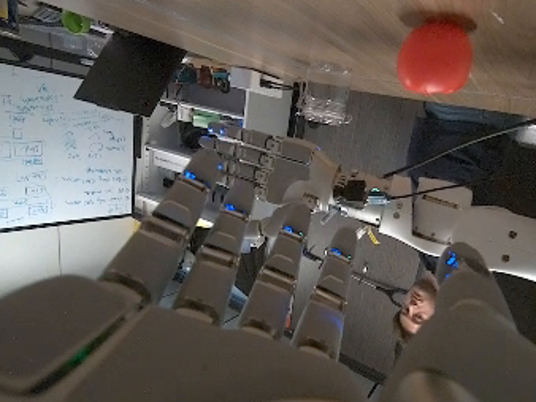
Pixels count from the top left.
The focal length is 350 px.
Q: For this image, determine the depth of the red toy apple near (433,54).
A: 0.28 m
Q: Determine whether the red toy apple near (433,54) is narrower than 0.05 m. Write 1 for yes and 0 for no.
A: 0
